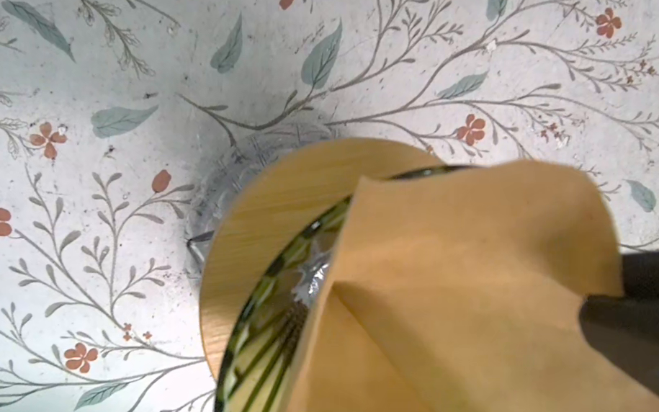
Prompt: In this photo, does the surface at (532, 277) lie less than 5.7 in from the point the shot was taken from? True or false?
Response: true

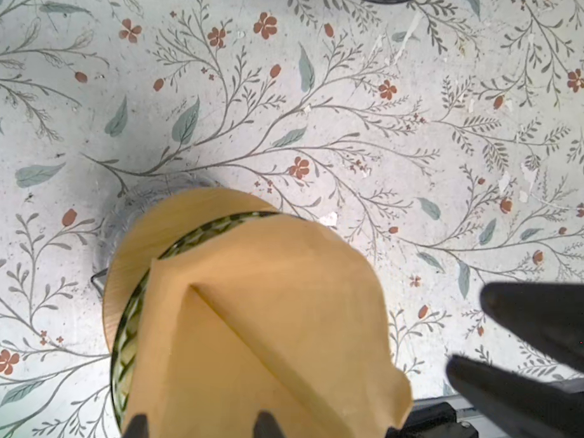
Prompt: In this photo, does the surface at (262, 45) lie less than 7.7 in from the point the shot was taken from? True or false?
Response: false

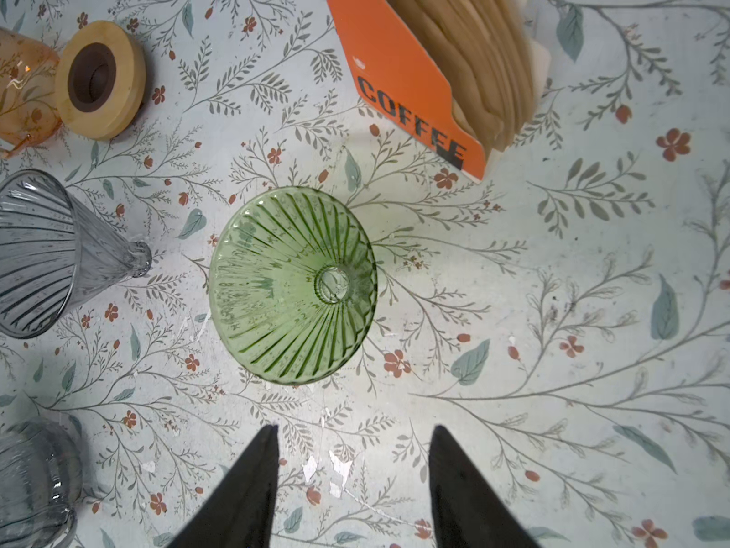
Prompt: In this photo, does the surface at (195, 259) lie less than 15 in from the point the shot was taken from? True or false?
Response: true

